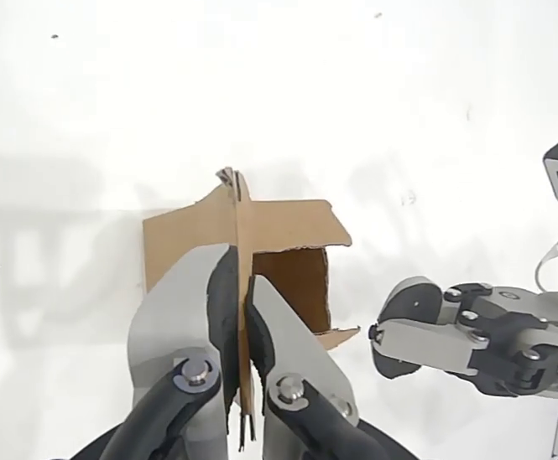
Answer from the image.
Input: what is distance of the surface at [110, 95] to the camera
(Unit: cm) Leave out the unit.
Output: 24.9
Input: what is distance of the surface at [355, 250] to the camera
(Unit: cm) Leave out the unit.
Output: 37.1
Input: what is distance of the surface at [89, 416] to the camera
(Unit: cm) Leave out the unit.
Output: 22.9
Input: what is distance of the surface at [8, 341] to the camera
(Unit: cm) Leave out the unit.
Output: 20.5
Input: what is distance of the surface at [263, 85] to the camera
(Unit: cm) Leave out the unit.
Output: 31.7
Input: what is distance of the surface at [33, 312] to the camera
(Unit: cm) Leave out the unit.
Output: 21.4
